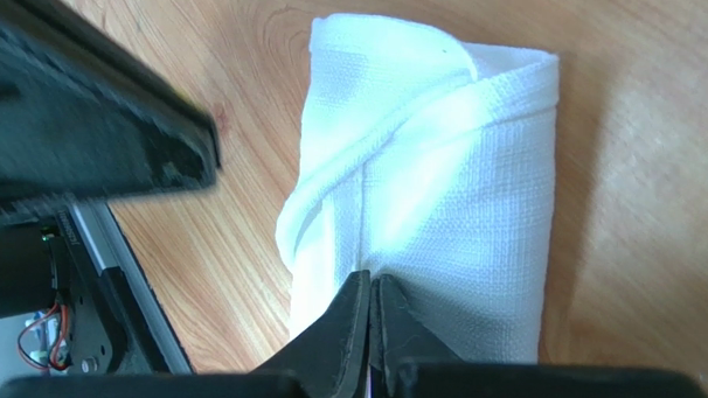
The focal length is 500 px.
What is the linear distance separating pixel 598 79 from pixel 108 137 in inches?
4.05

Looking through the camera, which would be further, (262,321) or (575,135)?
(262,321)

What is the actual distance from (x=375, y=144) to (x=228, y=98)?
4.07 inches

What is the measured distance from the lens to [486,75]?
0.115m

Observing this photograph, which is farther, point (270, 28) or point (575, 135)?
point (270, 28)

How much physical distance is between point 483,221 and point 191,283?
174 millimetres

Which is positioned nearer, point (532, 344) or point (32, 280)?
point (532, 344)

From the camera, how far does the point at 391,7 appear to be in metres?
0.152

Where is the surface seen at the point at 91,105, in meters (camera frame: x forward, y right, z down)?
(0.089, -0.045, -0.016)

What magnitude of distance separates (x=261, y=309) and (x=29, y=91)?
5.51 inches

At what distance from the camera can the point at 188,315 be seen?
25.3 cm

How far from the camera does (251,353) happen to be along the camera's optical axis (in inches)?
8.51

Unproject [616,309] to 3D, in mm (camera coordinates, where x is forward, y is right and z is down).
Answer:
(112, 60, 26)

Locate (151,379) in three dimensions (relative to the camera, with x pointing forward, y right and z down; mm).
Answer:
(34, -14, 12)

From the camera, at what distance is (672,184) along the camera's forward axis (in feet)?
0.339

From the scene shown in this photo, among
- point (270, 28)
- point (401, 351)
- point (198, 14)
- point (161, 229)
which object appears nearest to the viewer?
point (401, 351)

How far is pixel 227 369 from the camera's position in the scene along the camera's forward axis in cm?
23.2

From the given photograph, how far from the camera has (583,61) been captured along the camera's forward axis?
115mm

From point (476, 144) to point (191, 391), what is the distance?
96 mm

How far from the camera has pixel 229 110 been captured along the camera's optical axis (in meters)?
0.214

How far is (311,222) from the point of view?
0.497 feet

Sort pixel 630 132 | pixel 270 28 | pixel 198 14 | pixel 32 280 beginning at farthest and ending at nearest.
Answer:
pixel 32 280 > pixel 198 14 > pixel 270 28 > pixel 630 132

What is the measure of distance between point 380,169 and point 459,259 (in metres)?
0.032
